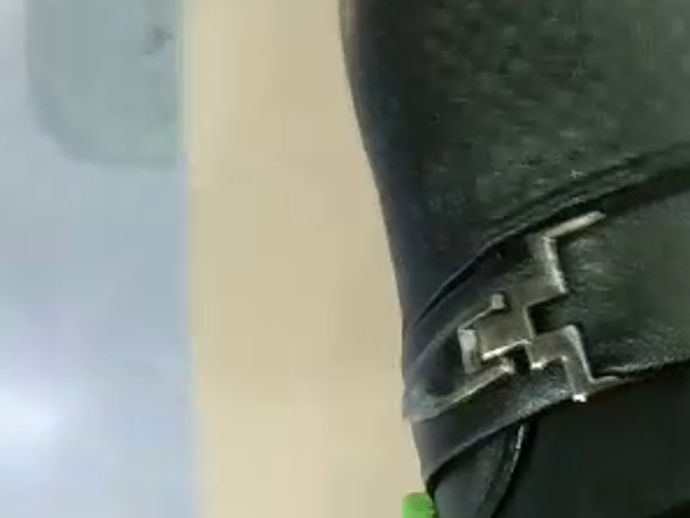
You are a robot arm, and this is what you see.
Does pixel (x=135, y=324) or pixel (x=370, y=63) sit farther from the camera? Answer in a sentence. Pixel (x=135, y=324) is deeper.
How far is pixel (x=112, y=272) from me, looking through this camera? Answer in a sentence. The camera is 137.6 cm from pixel (x=112, y=272).
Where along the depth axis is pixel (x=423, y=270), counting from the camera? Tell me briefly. 12.4 cm or so.
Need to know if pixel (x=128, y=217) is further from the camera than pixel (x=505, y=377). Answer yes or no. yes
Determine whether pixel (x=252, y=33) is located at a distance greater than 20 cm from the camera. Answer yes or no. yes
